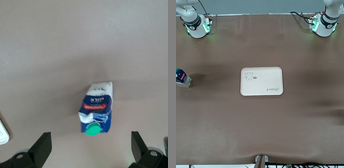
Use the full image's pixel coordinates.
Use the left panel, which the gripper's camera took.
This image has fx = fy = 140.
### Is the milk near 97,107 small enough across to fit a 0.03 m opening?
No.

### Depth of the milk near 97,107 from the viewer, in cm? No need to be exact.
About 32 cm.

